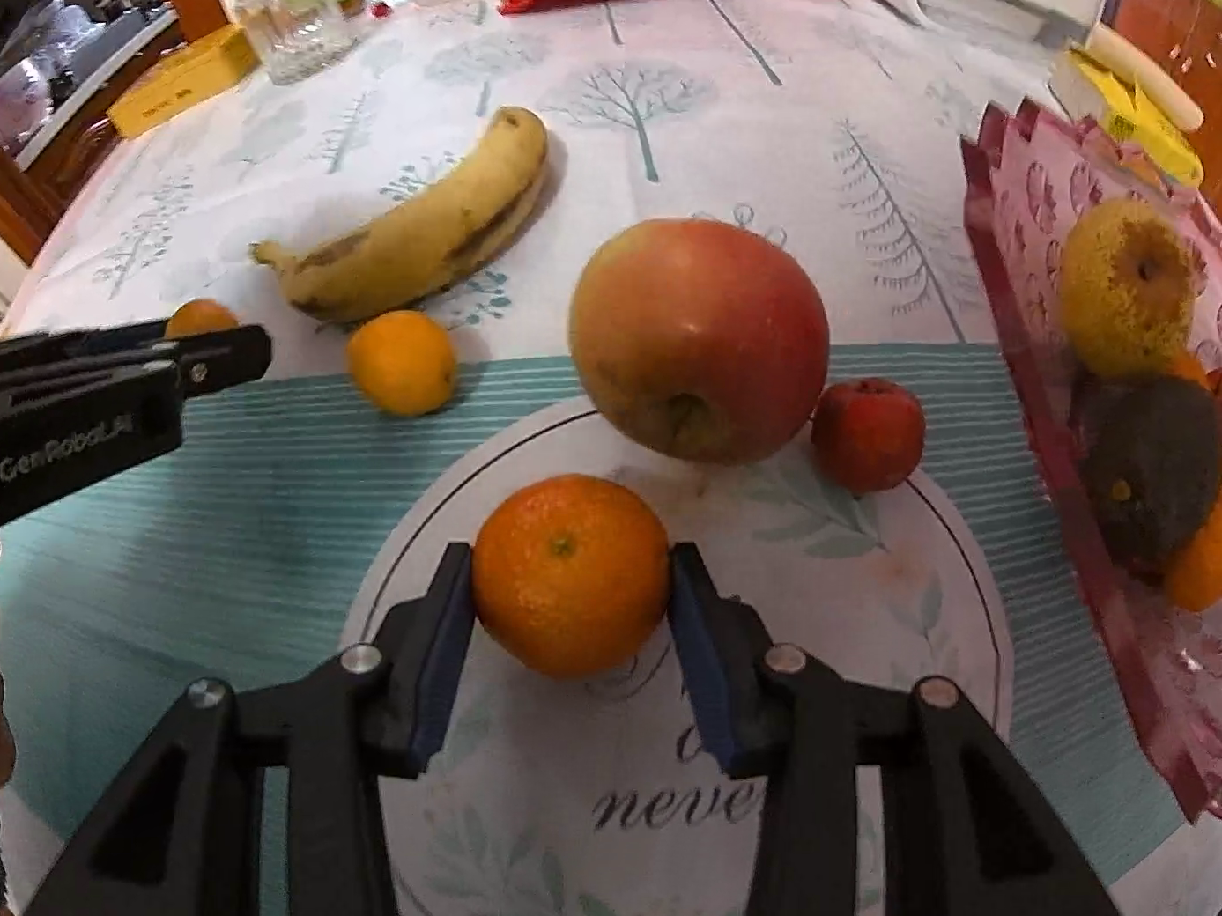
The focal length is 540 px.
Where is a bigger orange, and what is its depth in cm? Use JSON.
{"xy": [571, 574], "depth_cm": 10.1}
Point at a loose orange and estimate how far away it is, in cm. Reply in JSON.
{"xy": [402, 363], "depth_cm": 15.4}
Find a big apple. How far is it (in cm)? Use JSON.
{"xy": [699, 341], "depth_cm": 11.1}
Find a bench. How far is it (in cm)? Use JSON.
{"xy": [173, 559], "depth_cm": 15.8}
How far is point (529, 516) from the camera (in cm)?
10.9
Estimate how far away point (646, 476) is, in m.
0.156
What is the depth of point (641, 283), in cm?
11.7
